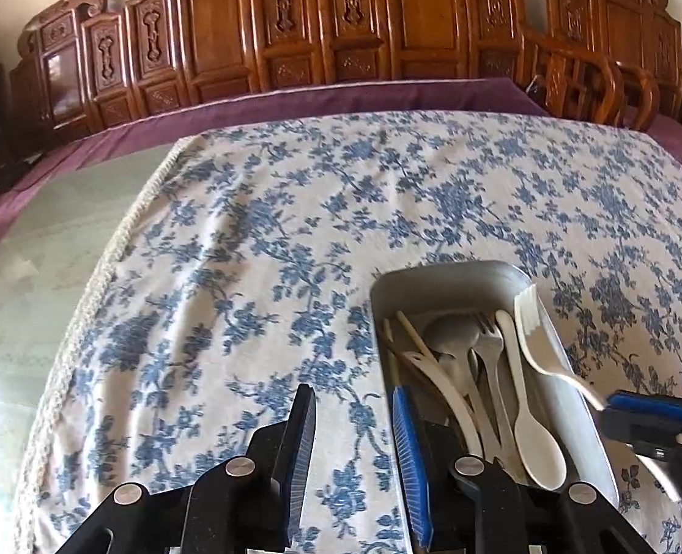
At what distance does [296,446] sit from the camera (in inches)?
3.56

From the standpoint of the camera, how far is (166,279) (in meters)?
0.369

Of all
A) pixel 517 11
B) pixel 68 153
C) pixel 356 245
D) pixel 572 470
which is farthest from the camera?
pixel 68 153

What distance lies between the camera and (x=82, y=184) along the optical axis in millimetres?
591

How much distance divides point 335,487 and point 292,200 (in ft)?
1.074

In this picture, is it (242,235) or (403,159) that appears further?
(403,159)

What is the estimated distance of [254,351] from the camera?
11.69 inches

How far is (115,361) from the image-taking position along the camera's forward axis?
0.293 meters

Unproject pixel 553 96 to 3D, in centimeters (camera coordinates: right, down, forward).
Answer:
(61.2, -54.4, 88.5)

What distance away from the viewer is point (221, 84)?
114.8 cm

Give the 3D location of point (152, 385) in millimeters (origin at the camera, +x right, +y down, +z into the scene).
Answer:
(-158, 87, 275)

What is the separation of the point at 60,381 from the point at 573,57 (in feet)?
3.948

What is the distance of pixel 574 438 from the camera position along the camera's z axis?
0.191 m

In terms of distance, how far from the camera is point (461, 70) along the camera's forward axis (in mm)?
1102

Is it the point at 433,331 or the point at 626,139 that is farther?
the point at 626,139

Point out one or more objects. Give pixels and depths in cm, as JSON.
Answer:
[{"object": "metal fork", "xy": [488, 332], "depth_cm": 26.9}, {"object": "metal spoon", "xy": [451, 332], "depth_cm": 28.1}, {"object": "grey metal rectangular tray", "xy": [575, 426], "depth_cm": 18.9}, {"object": "cream plastic spoon", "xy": [534, 436], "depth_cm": 21.1}]

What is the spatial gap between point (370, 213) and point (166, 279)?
0.767ft

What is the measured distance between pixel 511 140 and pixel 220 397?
54.8 centimetres
